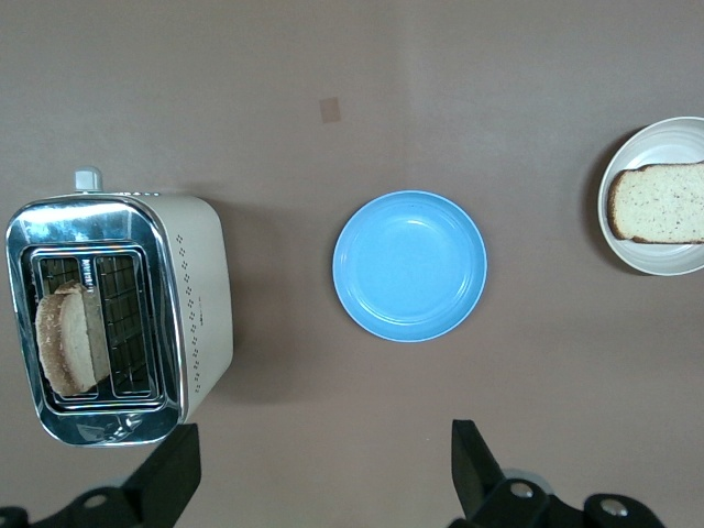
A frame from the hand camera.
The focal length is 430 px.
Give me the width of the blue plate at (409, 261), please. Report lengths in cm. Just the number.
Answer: 20.1
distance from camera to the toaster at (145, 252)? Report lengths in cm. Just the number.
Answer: 39.0
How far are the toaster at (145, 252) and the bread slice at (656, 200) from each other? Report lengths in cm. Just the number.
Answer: 60.2
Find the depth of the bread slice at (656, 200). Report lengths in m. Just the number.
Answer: 0.541
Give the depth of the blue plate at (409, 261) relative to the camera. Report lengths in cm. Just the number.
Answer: 56.6
